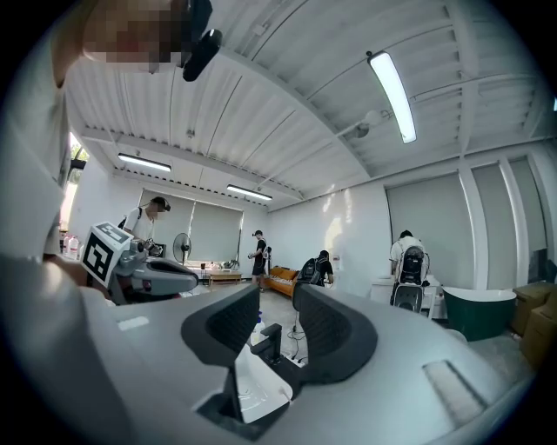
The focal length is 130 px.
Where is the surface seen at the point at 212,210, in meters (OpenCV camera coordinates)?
(-2.178, -0.299, 3.954)

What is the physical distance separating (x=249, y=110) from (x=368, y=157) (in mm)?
1999

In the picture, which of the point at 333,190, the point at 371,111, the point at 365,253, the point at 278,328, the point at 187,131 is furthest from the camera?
the point at 333,190

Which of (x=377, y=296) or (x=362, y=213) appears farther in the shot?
(x=362, y=213)

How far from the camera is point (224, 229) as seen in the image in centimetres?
414.8

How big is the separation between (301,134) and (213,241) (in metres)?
3.798

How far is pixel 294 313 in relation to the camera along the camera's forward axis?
7.218ft

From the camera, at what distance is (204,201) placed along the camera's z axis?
377.8 cm

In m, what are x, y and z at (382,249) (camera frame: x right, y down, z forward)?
(1.879, 0.551, 2.023)

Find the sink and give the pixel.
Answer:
(248, 383)

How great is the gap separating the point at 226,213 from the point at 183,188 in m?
1.592

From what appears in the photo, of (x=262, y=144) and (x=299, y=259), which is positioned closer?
(x=262, y=144)

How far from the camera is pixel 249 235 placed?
4.562 m

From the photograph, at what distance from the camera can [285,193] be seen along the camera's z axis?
3229mm

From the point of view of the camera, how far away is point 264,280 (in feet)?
11.830

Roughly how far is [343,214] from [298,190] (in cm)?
136.7

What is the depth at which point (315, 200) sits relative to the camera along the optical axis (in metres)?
3.446

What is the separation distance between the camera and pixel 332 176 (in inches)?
103.58
